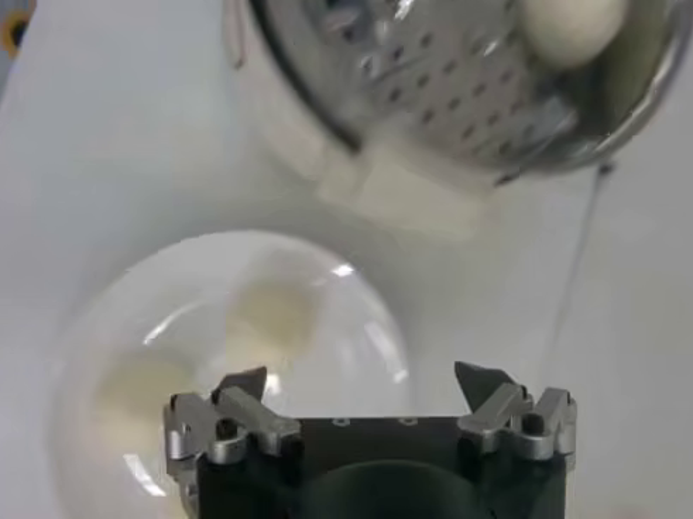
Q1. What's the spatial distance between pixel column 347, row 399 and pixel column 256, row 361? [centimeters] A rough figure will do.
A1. About 10 cm apart.

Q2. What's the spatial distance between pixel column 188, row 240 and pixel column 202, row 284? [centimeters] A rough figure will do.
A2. About 4 cm apart.

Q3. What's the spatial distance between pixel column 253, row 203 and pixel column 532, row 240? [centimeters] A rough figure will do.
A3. About 33 cm apart.

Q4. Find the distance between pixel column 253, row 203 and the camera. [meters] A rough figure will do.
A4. Pixel column 253, row 203 sits about 0.43 m away.

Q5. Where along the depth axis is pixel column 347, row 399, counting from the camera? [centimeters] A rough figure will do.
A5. I'd say 46 cm.

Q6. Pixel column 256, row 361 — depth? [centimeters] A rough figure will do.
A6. 43 cm from the camera.

